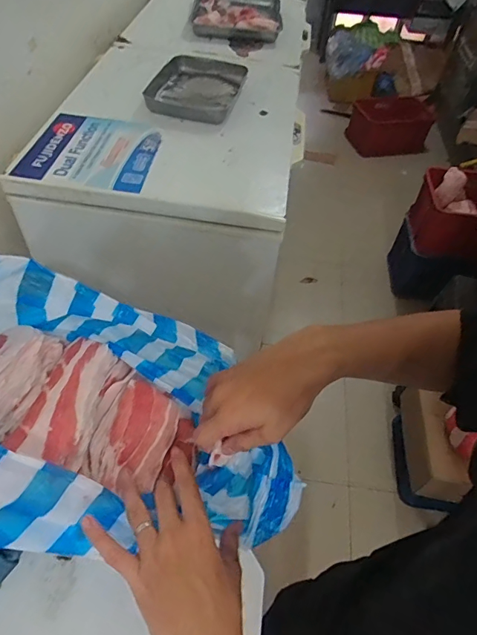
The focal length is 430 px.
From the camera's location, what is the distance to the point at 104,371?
502 millimetres

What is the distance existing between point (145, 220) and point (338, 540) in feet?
4.226

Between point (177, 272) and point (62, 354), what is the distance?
2.520 feet

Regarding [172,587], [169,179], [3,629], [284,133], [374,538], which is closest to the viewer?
[172,587]

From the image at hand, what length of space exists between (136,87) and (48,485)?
108.7cm

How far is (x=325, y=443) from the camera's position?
5.400 ft

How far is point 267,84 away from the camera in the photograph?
1.295 metres

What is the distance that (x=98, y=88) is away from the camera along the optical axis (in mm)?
1128

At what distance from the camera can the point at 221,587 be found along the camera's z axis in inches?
13.47

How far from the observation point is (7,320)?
48.9cm

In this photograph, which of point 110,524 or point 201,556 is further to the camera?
point 110,524

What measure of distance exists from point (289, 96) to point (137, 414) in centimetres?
114.5

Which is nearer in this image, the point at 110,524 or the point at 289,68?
the point at 110,524

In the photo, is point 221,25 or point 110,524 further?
point 221,25

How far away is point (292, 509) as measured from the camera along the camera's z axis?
0.452 metres

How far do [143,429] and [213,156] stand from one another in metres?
0.772

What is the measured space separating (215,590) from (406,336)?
30.0 cm

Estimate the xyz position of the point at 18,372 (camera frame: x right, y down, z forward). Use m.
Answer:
(-0.237, 0.060, 0.462)

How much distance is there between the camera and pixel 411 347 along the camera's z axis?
17.68 inches

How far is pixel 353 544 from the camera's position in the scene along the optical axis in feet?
5.017

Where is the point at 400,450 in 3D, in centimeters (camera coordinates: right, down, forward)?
(61.6, 50.9, 163.2)

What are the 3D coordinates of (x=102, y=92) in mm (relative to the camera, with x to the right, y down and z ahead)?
(-360, -599, 1136)

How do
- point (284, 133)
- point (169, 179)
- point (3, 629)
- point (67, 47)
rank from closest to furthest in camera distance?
point (3, 629) < point (169, 179) < point (284, 133) < point (67, 47)
